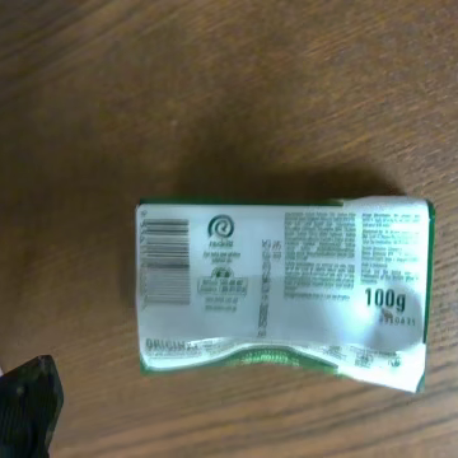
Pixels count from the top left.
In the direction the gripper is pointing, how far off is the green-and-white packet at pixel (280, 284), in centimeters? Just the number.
2.9
